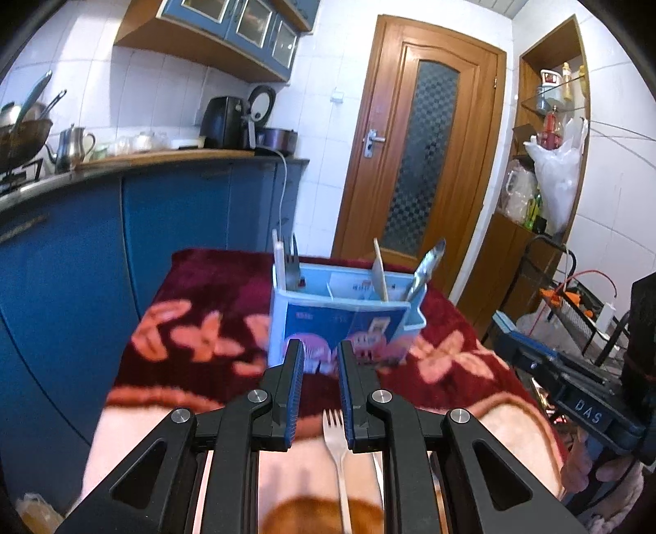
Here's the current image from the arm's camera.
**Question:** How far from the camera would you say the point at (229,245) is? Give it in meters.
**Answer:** 0.990 m, roughly.

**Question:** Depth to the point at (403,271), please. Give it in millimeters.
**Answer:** Roughly 618 mm from the viewpoint.

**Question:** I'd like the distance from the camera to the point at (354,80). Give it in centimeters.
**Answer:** 125.2 cm from the camera.

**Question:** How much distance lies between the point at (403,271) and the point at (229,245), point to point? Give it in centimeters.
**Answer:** Best guess: 71.0 cm.

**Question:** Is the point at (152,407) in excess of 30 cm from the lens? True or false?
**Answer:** False

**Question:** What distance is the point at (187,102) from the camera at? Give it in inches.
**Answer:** It's roughly 38.2 in from the lens.

